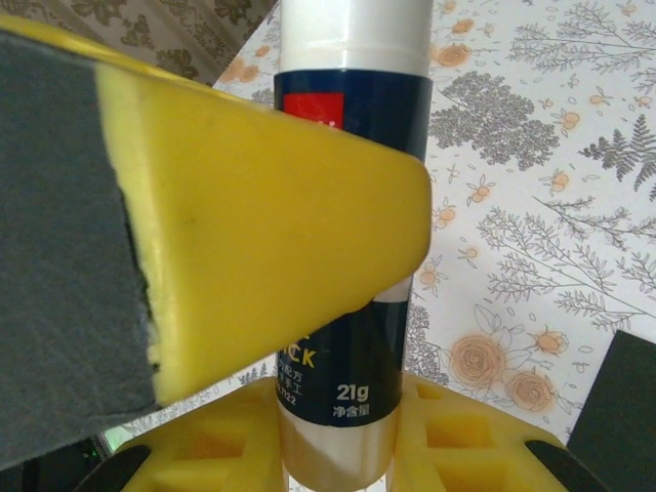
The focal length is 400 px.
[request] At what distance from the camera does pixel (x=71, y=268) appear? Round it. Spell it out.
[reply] Four centimetres.
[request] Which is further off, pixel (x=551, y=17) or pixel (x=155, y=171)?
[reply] Pixel (x=551, y=17).
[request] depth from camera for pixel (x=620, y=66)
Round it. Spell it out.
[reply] Thirty-four centimetres.
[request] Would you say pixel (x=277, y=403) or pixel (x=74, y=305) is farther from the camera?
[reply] Pixel (x=277, y=403).
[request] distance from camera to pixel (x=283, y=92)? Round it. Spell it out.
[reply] Six centimetres.
